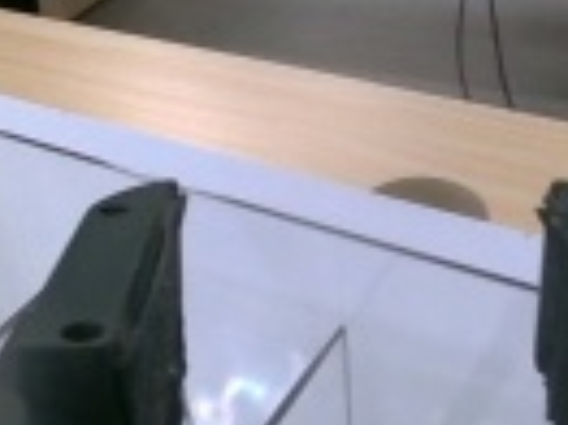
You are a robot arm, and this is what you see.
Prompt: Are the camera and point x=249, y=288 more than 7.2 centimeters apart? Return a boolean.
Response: true

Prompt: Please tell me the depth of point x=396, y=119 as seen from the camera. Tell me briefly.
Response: About 41.1 centimeters from the camera.

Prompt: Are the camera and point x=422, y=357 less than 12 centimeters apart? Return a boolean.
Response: false

